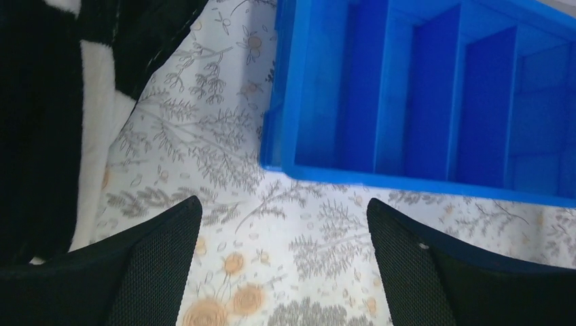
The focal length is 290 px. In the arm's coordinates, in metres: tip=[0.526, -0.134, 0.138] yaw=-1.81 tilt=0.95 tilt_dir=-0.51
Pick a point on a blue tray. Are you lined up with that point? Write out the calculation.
Blue tray: pixel (422, 101)
Where the gripper would land if lowered straight down: (238, 189)
Gap right in the image ~ 0.196 m
Gap up in the image ~ 0.094 m
Image right, in the arm's axes = (cos(yaw), sin(yaw)) = (cos(-1.81), sin(-1.81)) = (-0.237, -0.972)
Image up, in the arm's axes = (-sin(yaw), cos(yaw)) = (0.972, -0.237)
Move = gap right * image right + gap up * image up = 0.196 * (-0.237, -0.972) + 0.094 * (0.972, -0.237) = (0.045, -0.213) m
New position = tip + move = (0.526, -0.134) + (0.045, -0.213) = (0.571, -0.347) m
Length of the move = sqrt(0.045**2 + (-0.213)**2) = 0.218 m
Lined up (within 0.02 m)? 0.218 >= 0.02, so no
